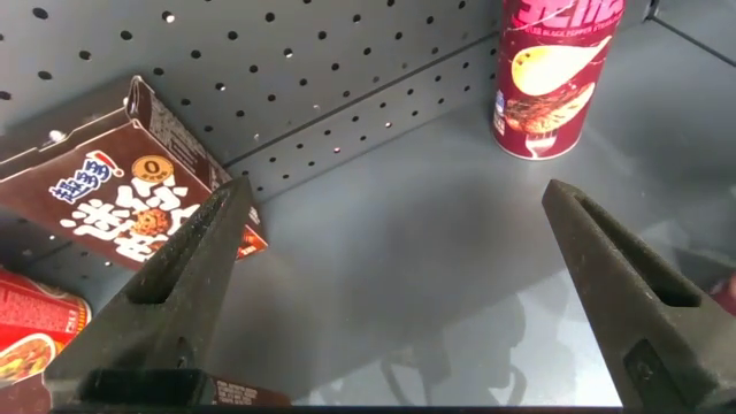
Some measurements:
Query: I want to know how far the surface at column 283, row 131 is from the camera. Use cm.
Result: 28.6 cm
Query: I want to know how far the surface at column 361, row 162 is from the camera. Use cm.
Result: 33.1 cm
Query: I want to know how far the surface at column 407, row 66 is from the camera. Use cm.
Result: 27.9 cm
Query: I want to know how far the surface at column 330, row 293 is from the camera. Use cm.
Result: 27.8 cm
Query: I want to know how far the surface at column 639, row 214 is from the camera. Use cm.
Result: 25.0 cm
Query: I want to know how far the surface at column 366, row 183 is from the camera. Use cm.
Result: 32.1 cm
